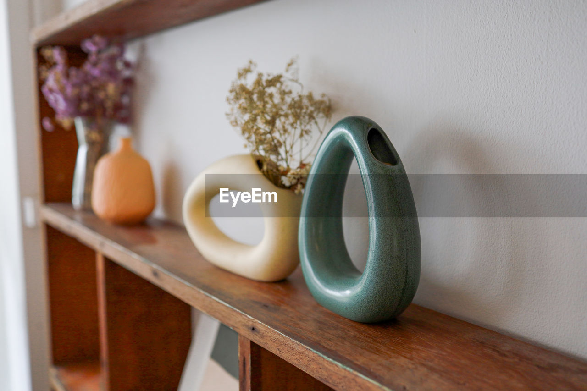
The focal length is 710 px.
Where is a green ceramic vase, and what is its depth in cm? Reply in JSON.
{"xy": [383, 227], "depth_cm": 59.8}
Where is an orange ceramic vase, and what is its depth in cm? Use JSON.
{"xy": [123, 186], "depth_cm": 102.4}
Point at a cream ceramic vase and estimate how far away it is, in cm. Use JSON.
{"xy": [274, 220], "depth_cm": 72.1}
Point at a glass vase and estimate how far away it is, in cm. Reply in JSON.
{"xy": [88, 156], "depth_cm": 117.1}
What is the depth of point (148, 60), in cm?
112.3
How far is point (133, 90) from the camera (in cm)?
118.8
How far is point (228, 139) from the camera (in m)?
0.914
